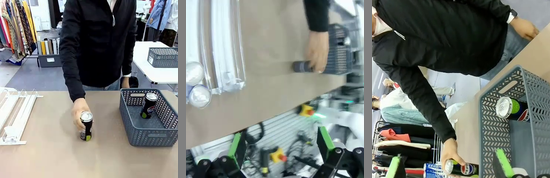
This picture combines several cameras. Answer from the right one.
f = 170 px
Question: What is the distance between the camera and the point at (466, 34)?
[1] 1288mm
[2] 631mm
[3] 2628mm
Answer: 2

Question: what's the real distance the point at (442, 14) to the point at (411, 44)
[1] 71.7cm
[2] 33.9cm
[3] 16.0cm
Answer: 3

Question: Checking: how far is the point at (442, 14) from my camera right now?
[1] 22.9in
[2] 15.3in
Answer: 1

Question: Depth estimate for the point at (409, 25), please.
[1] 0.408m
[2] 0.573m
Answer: 2

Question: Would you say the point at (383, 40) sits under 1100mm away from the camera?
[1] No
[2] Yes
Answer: 2

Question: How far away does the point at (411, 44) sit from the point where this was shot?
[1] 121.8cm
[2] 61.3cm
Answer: 2

